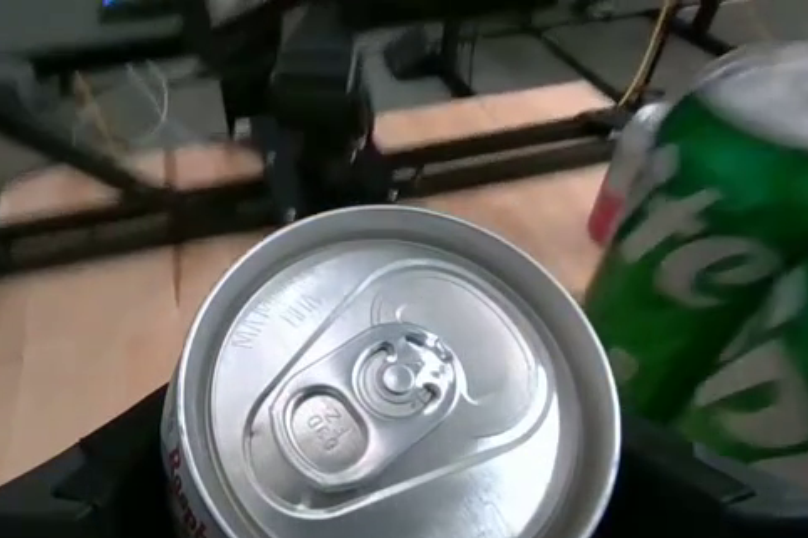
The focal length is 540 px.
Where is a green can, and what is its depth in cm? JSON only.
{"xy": [743, 185], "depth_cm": 13.0}
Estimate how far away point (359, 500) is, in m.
0.066
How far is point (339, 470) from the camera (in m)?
0.066
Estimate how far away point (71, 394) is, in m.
0.435
